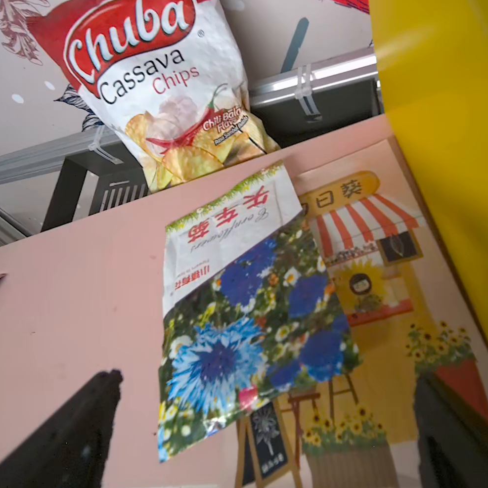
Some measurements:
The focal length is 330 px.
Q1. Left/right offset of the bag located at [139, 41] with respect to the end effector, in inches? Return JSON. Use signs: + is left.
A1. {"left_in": 4.3}

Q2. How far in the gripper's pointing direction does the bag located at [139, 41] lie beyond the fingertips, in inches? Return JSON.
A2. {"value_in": 10.0}

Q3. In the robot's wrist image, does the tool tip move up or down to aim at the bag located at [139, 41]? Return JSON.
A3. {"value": "up"}

